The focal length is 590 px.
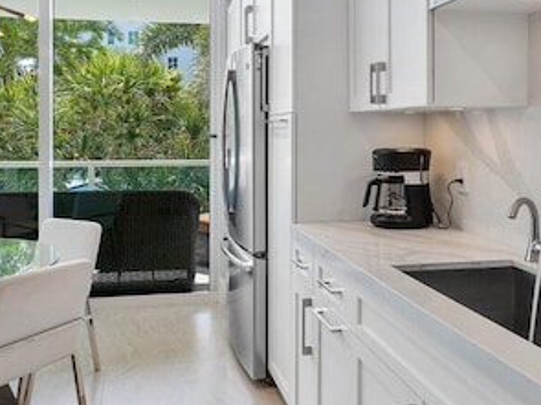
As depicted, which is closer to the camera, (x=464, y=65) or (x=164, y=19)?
(x=464, y=65)

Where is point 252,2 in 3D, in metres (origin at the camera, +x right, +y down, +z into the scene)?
(-0.11, -1.14, 3.25)

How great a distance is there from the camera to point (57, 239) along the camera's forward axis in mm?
3332

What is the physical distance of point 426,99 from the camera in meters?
1.97

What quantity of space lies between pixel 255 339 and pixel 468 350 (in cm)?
192

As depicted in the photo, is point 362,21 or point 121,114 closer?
point 362,21

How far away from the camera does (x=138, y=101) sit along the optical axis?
4.54 metres

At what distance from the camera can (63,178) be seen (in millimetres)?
4427

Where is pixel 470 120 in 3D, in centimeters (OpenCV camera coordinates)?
(78, -33, 233)

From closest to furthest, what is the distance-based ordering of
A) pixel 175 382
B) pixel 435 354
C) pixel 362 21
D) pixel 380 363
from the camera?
pixel 435 354, pixel 380 363, pixel 362 21, pixel 175 382

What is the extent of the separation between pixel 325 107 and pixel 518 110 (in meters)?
0.81

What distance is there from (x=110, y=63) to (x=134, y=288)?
1741mm

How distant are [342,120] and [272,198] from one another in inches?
21.3

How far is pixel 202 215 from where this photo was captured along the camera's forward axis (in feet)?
15.3

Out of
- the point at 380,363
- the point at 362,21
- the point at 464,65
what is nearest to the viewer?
the point at 380,363

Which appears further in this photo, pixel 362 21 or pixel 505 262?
pixel 362 21

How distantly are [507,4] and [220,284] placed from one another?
325 centimetres

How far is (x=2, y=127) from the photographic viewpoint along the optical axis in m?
4.29

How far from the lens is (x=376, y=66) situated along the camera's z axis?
2.31 metres

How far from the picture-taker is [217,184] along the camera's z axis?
453 cm

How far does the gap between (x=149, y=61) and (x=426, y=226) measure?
2.84 m

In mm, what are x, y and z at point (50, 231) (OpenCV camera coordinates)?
(-1276, 162, 3386)

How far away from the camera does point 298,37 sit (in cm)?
251
